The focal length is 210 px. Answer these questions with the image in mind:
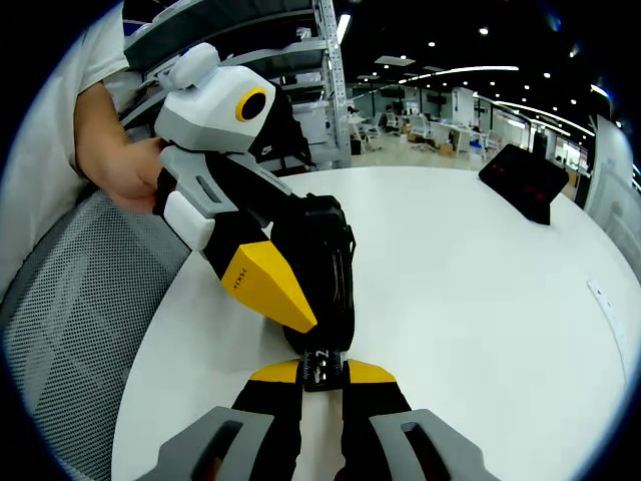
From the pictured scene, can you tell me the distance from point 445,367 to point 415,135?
177.47 inches

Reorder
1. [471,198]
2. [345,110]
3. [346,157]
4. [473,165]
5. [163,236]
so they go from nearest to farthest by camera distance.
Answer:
[163,236] → [471,198] → [345,110] → [346,157] → [473,165]

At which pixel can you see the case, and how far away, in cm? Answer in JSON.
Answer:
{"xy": [324, 261], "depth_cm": 11.1}

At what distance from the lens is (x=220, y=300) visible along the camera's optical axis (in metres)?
0.184

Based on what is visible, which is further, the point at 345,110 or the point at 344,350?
the point at 345,110

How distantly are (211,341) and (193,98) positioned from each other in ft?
0.573

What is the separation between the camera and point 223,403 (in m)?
0.107

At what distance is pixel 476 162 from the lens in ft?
9.201

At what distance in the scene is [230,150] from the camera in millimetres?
131

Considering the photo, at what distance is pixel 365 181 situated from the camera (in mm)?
390

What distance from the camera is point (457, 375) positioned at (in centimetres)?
10.8

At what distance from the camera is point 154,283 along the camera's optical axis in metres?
0.211

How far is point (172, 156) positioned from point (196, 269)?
17.0 centimetres

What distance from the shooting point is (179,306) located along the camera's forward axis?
0.179 meters

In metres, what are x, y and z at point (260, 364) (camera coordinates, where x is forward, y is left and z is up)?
(0.133, 0.045, -0.078)

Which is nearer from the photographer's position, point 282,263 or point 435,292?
point 282,263

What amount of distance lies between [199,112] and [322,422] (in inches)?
7.49

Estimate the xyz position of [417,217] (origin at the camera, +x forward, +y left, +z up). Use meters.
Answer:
(0.269, -0.129, 0.051)

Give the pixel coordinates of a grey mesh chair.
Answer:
(69, 332)
